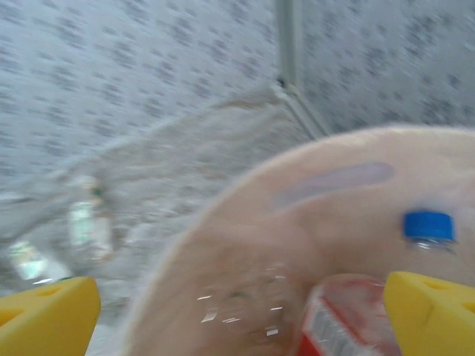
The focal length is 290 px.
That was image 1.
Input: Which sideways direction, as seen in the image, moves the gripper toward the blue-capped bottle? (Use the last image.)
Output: right
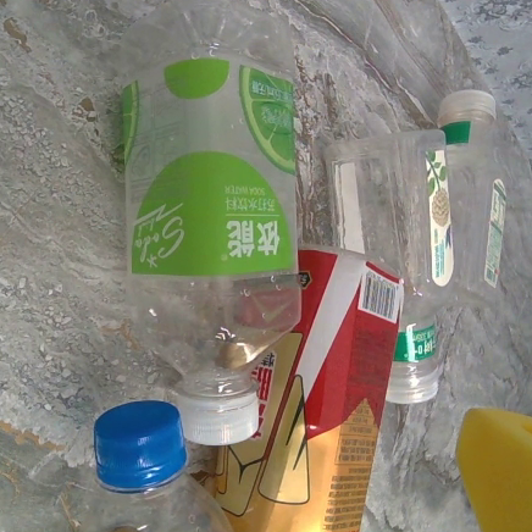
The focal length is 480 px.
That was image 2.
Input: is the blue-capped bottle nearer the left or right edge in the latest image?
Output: left
